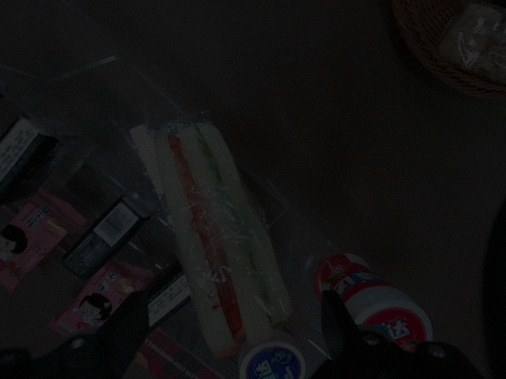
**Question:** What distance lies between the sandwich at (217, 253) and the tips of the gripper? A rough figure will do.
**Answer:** 2 centimeters.

